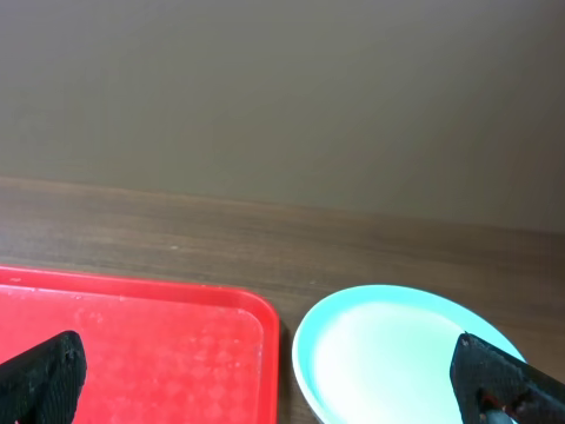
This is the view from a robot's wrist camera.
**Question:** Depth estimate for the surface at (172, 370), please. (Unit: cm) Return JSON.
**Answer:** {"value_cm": 30.9}

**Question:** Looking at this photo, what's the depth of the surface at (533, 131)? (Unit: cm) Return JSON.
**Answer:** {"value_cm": 56.0}

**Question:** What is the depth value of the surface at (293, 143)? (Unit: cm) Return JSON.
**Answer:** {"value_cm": 58.8}

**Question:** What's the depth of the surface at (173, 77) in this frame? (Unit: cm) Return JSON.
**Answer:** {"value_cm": 55.6}

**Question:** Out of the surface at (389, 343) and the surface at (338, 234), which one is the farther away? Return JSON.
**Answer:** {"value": "surface at (338, 234)"}

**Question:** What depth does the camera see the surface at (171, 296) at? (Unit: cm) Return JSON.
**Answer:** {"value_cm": 38.4}

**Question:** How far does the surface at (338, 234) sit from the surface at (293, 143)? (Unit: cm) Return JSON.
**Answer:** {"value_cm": 15.6}

